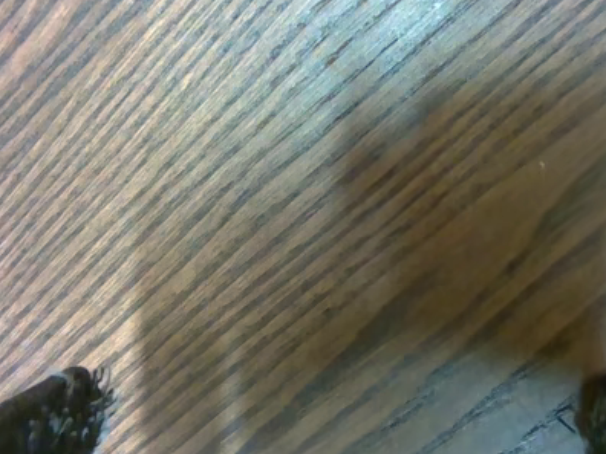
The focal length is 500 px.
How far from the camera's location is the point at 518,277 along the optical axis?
0.306 feet

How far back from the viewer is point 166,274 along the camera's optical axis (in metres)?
0.117

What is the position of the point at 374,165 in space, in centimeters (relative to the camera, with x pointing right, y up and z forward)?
(1.4, 1.2, 9.8)

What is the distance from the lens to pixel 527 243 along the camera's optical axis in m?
0.092

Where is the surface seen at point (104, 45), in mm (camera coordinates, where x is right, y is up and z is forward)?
(-42, 39, 110)

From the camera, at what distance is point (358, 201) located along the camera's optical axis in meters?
0.100

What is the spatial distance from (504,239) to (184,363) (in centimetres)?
7.8

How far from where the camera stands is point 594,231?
88 mm

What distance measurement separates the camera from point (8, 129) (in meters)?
0.122

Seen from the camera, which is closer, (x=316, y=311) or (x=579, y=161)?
(x=579, y=161)

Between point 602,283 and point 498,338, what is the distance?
22 millimetres

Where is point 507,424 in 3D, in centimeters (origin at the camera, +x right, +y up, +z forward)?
(4.2, -4.1, 10.0)

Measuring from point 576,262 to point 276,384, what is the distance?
0.069 meters

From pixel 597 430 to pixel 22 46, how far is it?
5.68 inches

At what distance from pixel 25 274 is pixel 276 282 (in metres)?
0.066

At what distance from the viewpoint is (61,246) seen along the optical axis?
0.407 ft

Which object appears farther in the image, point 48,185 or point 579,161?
point 48,185

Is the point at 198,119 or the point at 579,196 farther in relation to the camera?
the point at 198,119

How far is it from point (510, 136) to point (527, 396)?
0.053 metres

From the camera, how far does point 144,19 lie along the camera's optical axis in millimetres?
107

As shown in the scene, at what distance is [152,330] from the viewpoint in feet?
0.398
